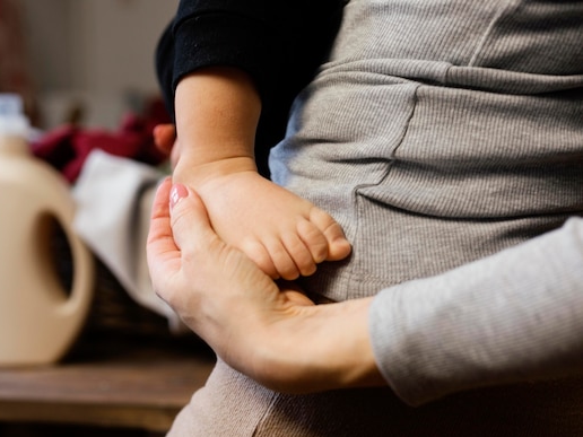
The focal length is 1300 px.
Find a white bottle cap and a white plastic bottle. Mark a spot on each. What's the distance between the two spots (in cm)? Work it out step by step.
White bottle cap: at (2, 116), depth ≈ 132.6 cm
White plastic bottle: at (9, 252), depth ≈ 125.2 cm
Difference across the image ≈ 13.8 cm
Depth difference = 132.6 − 125.2 = 7.4 cm
Total distance = √(difference across the image² + depth difference²) = √(13.8² + 7.4²) = 15.7 cm
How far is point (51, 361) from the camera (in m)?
1.274
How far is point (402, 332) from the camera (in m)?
0.728
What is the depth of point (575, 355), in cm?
71.3
